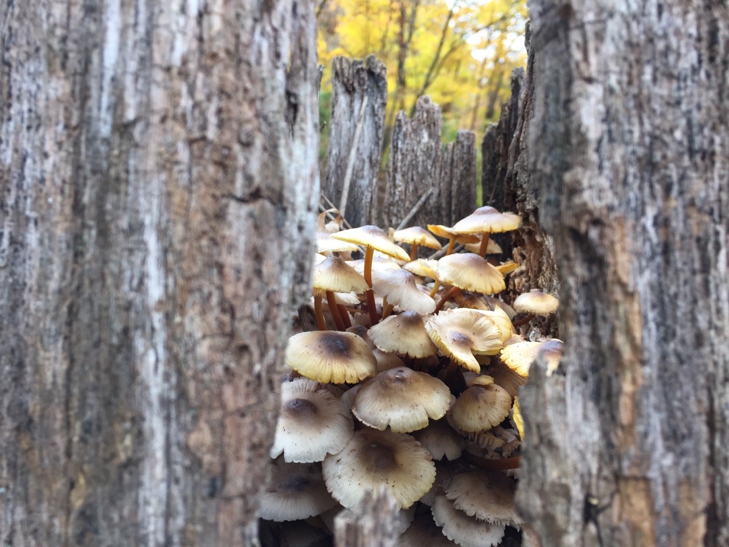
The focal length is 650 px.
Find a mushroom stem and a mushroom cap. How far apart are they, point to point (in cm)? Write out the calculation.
Mushroom stem: at (492, 461), depth: about 23.4 cm
Mushroom cap: at (379, 468), depth: about 22.0 cm
Offset across the image: about 4.1 cm
Depth offset = 23.4 - 22.0 = 1.4 cm
Total distance = sqrt(offset across the image^2 + depth offset^2) = sqrt(4.1^2 + 1.4^2) = 4.3 cm
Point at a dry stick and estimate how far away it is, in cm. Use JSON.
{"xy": [352, 159], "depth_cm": 37.7}
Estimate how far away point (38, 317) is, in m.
0.167
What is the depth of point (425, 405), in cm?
21.8
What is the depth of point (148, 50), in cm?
15.9
